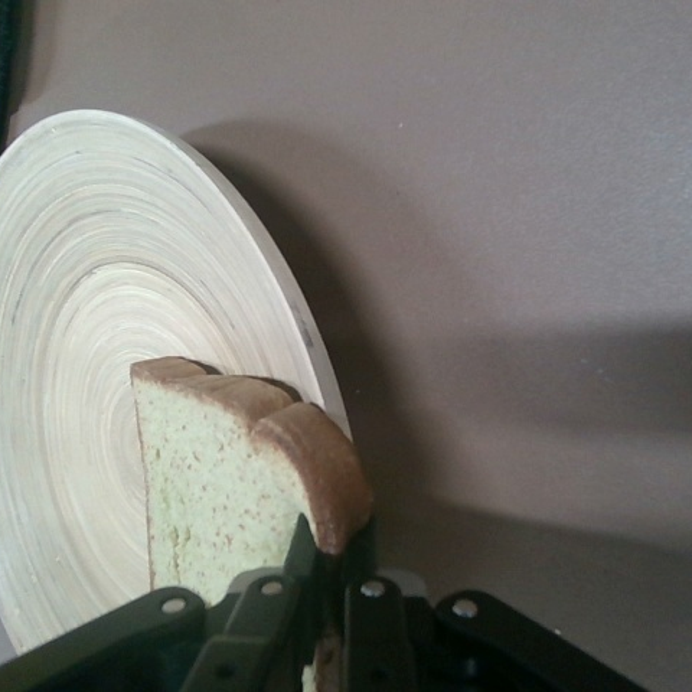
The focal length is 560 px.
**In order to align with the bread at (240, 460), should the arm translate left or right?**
Left

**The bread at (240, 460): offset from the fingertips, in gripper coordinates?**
Left 1.2 inches; up 0.9 inches; forward 0.5 inches

